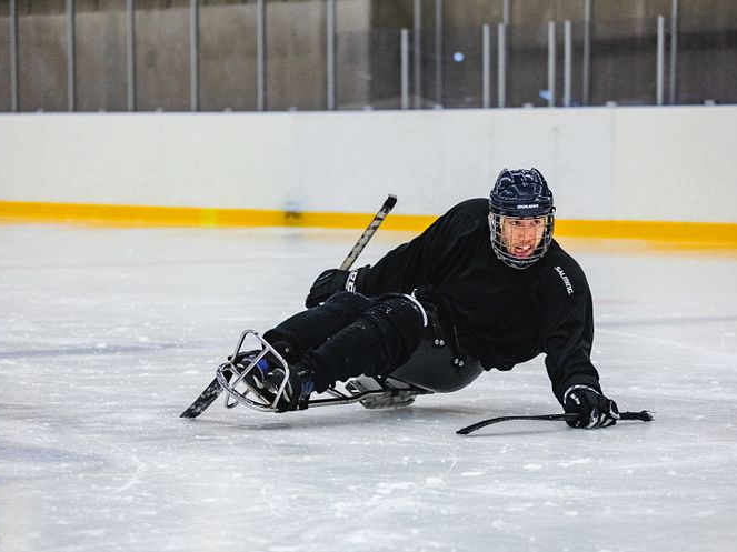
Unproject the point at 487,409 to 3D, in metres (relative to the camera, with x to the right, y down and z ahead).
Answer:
(0.33, 0.37, 8.73)

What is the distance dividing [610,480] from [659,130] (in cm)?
1725

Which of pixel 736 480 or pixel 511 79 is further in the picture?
pixel 511 79

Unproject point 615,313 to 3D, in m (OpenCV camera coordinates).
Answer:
(1.09, 0.17, 13.79)

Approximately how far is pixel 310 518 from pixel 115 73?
2633 centimetres

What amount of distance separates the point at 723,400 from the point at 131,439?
2.13 m

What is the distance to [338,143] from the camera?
27.5m

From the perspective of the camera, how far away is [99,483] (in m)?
6.57

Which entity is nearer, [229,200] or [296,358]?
[296,358]

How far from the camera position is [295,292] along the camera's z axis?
51.1 ft

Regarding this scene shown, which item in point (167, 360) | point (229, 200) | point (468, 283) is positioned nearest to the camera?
point (468, 283)

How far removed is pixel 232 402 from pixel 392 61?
19.7 m

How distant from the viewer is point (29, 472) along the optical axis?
22.5ft

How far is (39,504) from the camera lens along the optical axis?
20.2 feet

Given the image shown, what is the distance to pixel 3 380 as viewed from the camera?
9.74m

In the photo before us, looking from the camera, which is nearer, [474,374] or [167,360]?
[474,374]

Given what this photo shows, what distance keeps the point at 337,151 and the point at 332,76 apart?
1.63 meters

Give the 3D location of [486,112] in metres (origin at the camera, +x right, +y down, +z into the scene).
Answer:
(0.97, -1.34, 25.64)

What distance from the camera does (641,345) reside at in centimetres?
1161

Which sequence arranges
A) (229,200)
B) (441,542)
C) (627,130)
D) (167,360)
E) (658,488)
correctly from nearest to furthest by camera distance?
(441,542), (658,488), (167,360), (627,130), (229,200)

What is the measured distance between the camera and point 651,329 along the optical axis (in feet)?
41.6

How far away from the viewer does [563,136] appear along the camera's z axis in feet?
80.9

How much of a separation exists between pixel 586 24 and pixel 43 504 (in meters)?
20.2
